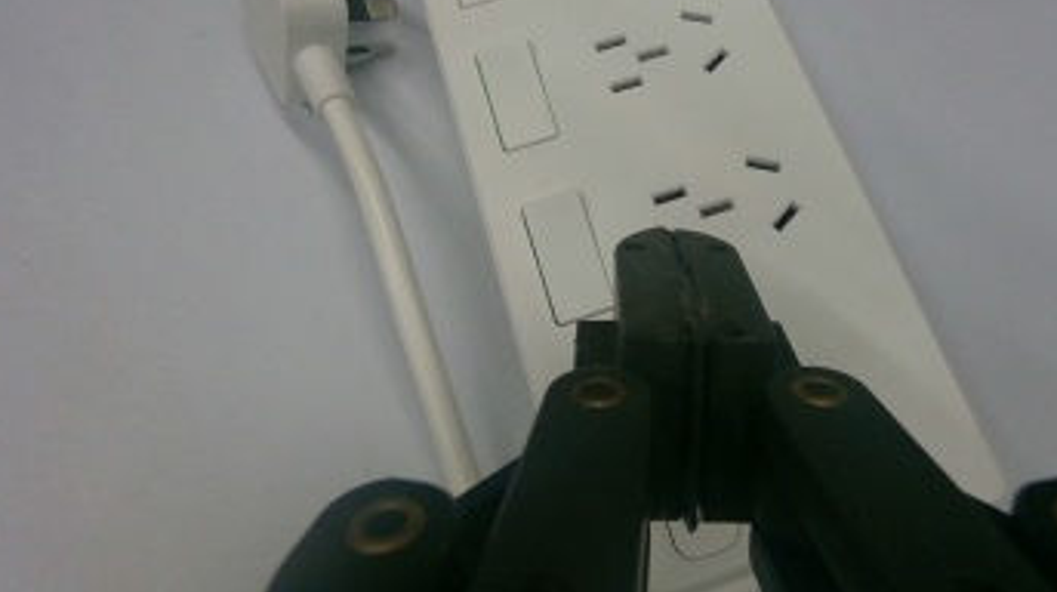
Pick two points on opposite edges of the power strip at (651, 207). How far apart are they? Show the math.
Physical size ≈ 8.5 cm
Edges: (503, 279), (828, 122)
Apparent size = √((828 − 503)² + (279 − 122)²) = 361 px
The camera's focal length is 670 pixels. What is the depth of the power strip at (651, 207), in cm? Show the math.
Depth = focal length × physical size / apparent size = 670 × 8.5 / 361 = 15.8 cm
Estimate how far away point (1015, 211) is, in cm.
17.5
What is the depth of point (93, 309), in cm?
17.8
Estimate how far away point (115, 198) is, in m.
0.19
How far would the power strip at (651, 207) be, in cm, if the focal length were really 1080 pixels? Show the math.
Depth = focal length × physical size / apparent size = 1080 × 8.5 / 361 = 25.4 cm
